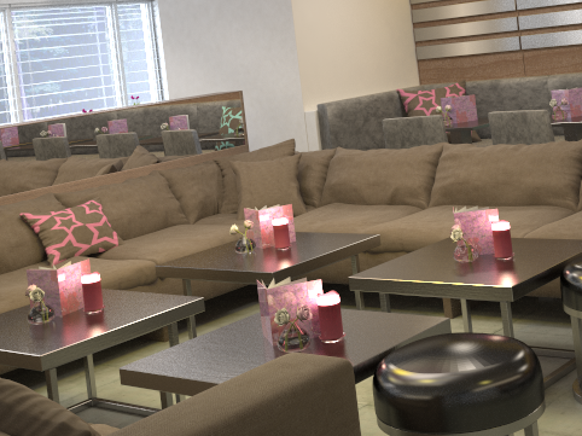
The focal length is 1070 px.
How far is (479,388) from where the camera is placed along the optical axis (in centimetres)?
253

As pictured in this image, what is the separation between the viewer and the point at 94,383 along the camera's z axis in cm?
417

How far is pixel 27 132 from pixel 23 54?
8.05 m

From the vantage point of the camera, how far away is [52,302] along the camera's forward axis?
3812 mm

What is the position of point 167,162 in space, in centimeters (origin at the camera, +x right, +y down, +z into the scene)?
(-68, -31, 594)

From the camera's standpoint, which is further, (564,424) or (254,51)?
(254,51)

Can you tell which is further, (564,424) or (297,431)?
(564,424)

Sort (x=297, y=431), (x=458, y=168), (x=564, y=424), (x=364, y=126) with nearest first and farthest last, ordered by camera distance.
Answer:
(x=297, y=431)
(x=564, y=424)
(x=458, y=168)
(x=364, y=126)

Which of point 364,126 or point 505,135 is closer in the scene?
point 505,135

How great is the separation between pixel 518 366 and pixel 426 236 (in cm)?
202

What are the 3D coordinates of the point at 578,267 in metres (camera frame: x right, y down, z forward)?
(0.91, 0.16, 3.40)

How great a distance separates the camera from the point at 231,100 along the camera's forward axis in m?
6.29

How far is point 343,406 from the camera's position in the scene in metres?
2.09

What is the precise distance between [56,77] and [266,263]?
9.69 m

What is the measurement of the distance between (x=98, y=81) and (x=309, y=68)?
24.5 ft

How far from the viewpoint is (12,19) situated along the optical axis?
1281 cm

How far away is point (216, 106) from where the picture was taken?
6202 millimetres

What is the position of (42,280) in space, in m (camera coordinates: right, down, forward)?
(-0.84, 0.20, 3.82)

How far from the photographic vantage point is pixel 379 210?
521 centimetres

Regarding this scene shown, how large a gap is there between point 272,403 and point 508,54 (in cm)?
557

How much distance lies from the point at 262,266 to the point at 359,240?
1.52 ft

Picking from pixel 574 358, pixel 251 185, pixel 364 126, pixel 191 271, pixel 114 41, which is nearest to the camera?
pixel 574 358

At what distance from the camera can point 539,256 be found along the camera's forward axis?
3.71 m
